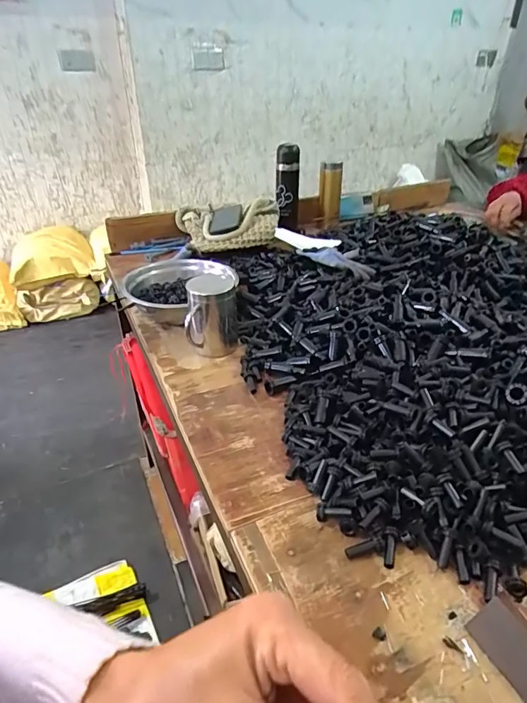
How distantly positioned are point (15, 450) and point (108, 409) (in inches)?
13.15

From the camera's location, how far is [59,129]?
230.0cm

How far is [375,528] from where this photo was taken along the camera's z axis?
45.7 cm

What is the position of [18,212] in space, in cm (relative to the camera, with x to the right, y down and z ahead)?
(-132.1, -74.7, 240.0)

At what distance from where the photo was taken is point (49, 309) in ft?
7.156

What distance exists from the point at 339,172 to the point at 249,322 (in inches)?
24.89

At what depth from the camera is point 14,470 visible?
1498 millimetres

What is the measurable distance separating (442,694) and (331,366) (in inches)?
16.13

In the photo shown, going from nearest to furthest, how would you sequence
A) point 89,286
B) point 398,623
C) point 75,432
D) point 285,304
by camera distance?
point 398,623
point 285,304
point 75,432
point 89,286

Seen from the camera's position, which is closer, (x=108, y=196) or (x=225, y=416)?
(x=225, y=416)

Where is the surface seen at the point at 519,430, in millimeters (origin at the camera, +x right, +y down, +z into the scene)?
(288, 89, 502)

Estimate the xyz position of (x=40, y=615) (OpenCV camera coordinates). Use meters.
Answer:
(-0.142, 0.168, 0.284)

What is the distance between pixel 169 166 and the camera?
2.431 meters

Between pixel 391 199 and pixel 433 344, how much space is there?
34.54 inches

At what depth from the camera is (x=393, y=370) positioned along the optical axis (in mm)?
608

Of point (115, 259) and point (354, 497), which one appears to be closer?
point (354, 497)

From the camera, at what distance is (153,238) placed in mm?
1141

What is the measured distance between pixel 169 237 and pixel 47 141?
1.676 meters

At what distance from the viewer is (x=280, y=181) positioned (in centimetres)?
117.1

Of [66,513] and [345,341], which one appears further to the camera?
[66,513]

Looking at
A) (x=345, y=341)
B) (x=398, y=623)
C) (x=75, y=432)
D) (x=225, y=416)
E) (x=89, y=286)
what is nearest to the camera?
(x=398, y=623)

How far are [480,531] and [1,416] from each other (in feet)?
5.772

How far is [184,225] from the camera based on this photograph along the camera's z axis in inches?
45.01
